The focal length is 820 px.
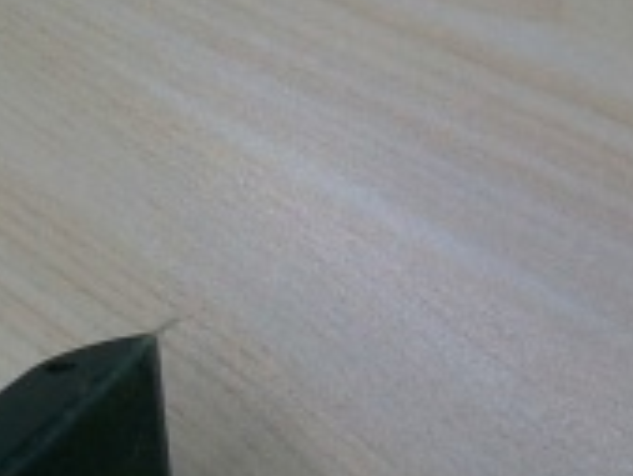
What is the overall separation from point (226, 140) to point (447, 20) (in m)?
0.04

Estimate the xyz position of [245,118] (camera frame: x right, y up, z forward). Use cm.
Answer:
(-1.0, 1.8, 13.2)

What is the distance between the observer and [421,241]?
0.12 m

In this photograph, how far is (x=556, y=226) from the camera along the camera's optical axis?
0.11 meters

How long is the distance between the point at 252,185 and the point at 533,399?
0.05 m

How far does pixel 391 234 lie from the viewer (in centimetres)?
11.7

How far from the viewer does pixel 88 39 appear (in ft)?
0.48

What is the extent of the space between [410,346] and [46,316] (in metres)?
0.05

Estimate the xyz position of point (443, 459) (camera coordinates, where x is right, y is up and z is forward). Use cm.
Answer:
(1.6, -2.7, 9.8)

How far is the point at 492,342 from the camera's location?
105mm

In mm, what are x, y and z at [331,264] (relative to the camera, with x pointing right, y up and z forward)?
(3, -4, 116)

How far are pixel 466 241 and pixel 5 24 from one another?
0.09m

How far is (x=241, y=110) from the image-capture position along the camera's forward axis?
133 millimetres

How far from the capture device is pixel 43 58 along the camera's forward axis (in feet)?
0.48

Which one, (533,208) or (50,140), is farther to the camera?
(50,140)

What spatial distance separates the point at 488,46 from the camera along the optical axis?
0.13 meters

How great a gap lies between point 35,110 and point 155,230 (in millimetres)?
32

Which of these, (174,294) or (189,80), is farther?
(189,80)

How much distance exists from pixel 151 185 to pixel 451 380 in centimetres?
5.4

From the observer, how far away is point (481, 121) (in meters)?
0.12
